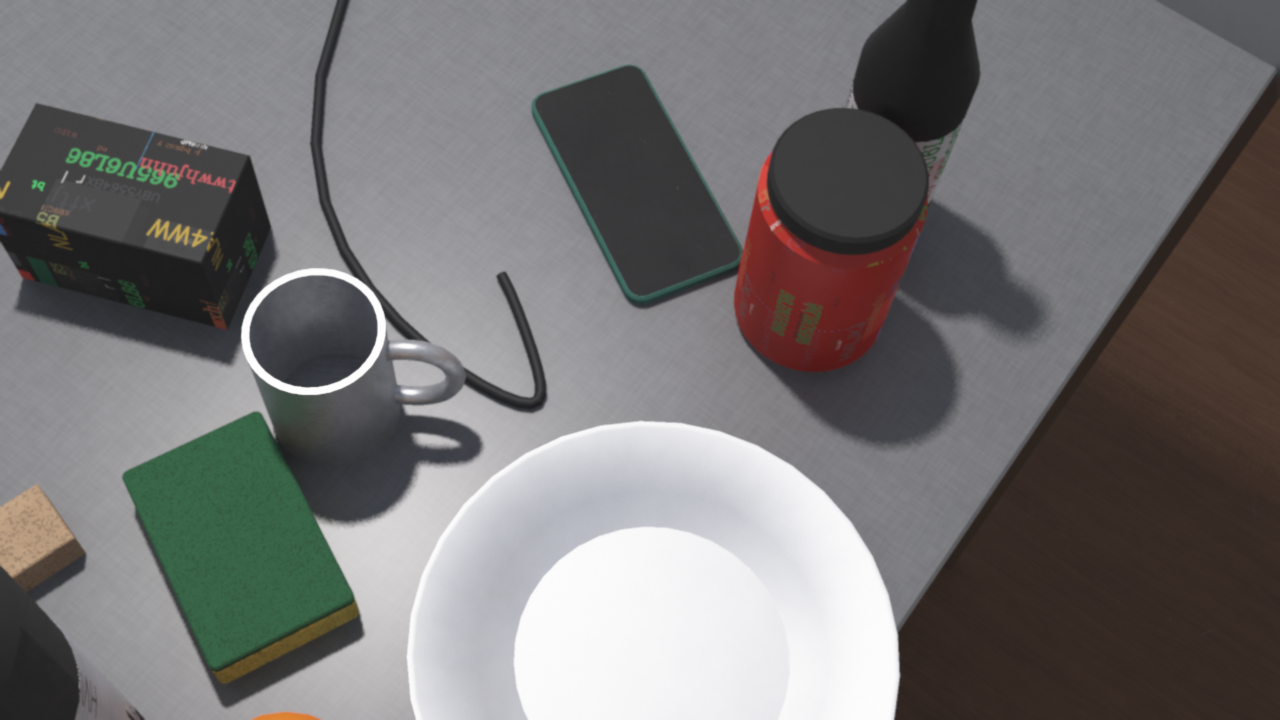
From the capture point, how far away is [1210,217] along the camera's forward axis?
202.3 cm

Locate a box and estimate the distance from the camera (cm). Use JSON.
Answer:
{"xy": [131, 215], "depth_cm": 79.6}

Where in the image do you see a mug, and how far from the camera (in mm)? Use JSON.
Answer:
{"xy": [326, 349], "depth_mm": 839}

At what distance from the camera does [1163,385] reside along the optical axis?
1.911 metres

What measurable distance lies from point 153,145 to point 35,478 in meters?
0.181

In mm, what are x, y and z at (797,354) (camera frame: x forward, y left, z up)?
(836, -83, 3)

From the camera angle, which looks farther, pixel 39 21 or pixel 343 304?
pixel 39 21

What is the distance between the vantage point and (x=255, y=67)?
92.9 centimetres

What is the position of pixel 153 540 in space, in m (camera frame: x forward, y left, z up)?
(0.767, 0.236, -0.088)

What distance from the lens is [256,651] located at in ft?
2.457

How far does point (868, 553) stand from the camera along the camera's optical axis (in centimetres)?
78.8

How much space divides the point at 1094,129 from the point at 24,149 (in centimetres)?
60.2

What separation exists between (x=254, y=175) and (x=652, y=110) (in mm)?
233

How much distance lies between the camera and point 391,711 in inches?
30.08

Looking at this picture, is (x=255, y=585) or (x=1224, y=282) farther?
(x=1224, y=282)

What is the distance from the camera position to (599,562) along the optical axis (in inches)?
31.46

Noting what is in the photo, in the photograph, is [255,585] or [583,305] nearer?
[255,585]

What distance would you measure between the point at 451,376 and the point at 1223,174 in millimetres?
577

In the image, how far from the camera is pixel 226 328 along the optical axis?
84.9cm
